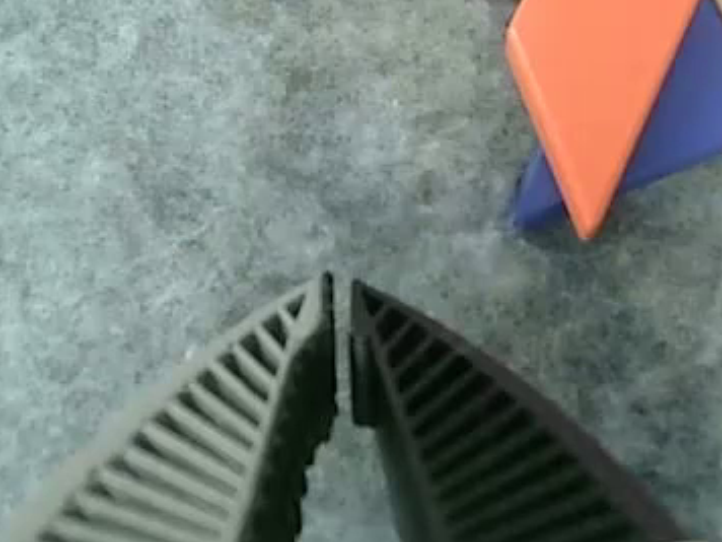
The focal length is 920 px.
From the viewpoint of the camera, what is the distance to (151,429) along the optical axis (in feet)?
0.325

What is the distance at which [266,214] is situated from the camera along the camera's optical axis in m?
0.141

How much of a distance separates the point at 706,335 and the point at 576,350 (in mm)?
20

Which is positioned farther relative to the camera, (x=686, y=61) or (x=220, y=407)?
(x=686, y=61)

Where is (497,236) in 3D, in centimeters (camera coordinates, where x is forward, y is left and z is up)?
(14.0, -2.1, 0.5)

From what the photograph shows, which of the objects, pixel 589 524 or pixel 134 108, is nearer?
pixel 589 524

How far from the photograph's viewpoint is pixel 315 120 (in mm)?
141

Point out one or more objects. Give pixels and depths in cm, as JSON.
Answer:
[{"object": "orange parallelogram", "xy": [607, 19], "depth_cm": 12.0}, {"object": "dark blue triangle", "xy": [696, 120], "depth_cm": 13.0}]

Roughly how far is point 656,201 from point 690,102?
1.6 centimetres

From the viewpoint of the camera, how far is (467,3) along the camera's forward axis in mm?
141

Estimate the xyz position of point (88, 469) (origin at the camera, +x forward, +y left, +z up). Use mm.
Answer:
(94, 26, -19)

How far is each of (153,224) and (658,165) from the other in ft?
0.247

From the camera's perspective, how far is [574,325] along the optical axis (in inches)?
5.46

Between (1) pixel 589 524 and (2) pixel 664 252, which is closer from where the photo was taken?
(1) pixel 589 524

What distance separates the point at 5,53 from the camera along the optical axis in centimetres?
14.4

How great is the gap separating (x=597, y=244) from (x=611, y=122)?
0.026m

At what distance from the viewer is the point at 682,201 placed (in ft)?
0.455

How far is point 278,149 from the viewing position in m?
0.141
